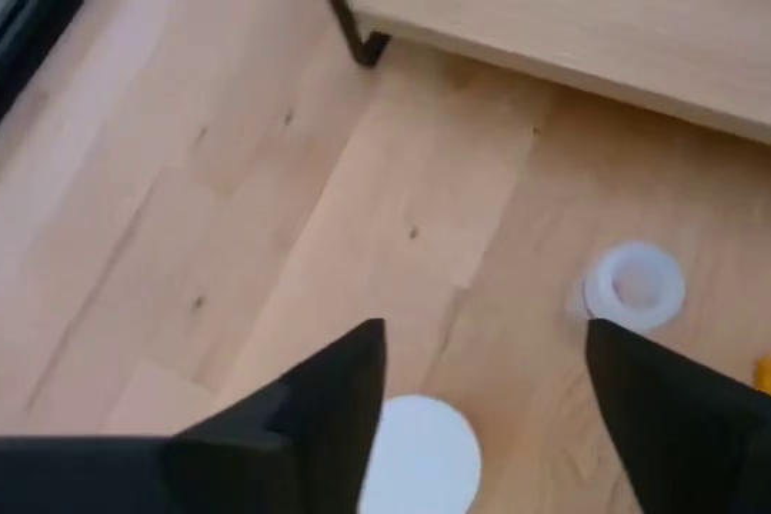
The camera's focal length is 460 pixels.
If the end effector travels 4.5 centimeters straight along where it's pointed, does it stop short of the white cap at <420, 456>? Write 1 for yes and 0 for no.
0
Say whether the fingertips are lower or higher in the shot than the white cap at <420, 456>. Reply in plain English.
In the shot, the fingertips appear higher than the white cap at <420, 456>.
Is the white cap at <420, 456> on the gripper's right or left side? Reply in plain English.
To center on the white cap at <420, 456>, the arm must translate left.
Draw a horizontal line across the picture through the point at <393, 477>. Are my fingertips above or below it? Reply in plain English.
The fingertips appear above the point at <393, 477> in the picture.
